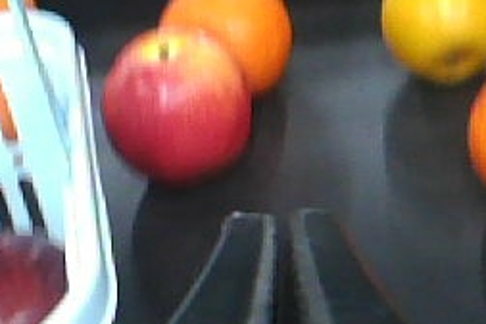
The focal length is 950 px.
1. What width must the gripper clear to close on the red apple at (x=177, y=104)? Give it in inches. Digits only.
3.6
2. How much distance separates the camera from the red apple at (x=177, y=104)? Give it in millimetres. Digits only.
568
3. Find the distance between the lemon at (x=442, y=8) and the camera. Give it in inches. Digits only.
24.7
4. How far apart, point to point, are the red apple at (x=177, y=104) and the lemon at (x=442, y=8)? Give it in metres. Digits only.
0.188
